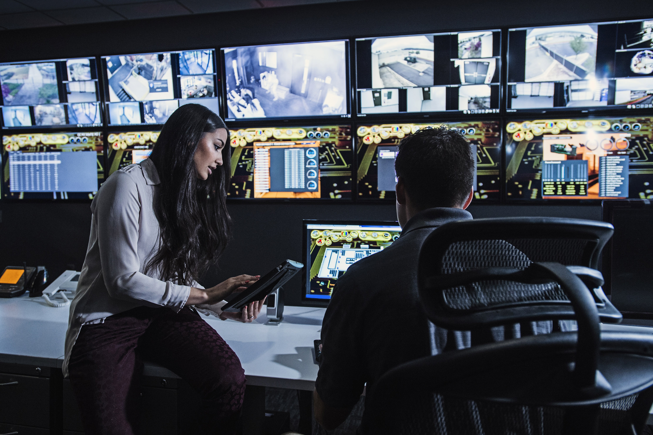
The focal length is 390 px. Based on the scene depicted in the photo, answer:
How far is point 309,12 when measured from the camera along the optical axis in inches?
90.7

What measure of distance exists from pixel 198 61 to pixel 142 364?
5.81 feet

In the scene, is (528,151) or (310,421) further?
(528,151)

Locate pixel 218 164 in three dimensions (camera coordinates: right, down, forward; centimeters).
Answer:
(-43, -21, 156)

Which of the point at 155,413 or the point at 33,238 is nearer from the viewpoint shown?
the point at 155,413

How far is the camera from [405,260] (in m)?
0.70

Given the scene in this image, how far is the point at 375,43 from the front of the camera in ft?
7.04

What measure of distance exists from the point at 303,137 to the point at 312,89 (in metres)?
0.27

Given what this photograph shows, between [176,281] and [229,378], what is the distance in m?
0.46

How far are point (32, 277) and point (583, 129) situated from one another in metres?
3.08

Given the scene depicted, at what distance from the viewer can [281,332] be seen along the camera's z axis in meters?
1.63

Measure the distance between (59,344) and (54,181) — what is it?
1502 mm

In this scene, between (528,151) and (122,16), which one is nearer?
(528,151)

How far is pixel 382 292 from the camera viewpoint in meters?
0.69

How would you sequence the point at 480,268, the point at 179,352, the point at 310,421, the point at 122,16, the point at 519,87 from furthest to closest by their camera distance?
the point at 122,16
the point at 519,87
the point at 310,421
the point at 179,352
the point at 480,268

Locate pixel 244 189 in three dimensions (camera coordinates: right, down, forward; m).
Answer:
(-0.50, -0.17, 2.38)

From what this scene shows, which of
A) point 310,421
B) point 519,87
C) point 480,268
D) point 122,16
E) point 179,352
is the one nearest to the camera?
point 480,268

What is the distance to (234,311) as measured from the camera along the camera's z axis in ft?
4.92

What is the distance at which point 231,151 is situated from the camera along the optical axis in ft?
7.57

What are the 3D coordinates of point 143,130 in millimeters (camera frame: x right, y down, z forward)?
(-1136, -543, 2453)

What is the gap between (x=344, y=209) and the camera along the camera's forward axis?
2.33 metres

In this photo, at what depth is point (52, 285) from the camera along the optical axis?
6.99 ft

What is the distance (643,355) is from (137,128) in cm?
263
